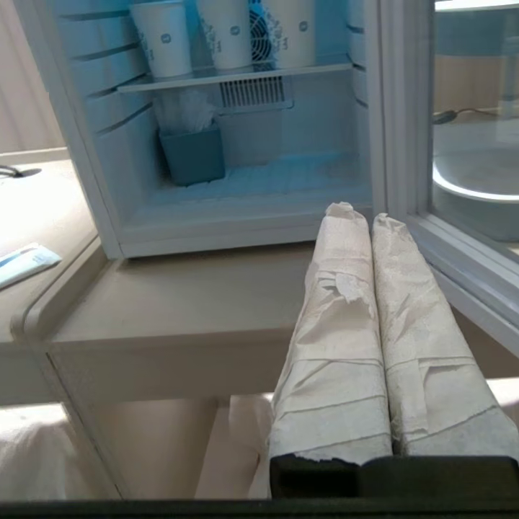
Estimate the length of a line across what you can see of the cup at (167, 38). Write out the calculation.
Physical size ≈ 6.0 cm
Endpoints: (140, 41), (187, 36)
Apparent size = √((187 − 140)² + (41 − 36)²) = 47 px
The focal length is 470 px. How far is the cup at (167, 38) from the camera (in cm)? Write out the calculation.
Depth = focal length × physical size ÷ apparent size = 470 × 6.0 ÷ 47 = 60.0 cm
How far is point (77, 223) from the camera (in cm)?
71.3
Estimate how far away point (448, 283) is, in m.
0.438
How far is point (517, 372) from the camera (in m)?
0.512
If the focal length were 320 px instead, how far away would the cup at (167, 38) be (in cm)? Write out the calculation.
Depth = focal length × physical size ÷ apparent size = 320 × 6.0 ÷ 47 = 40.9 cm
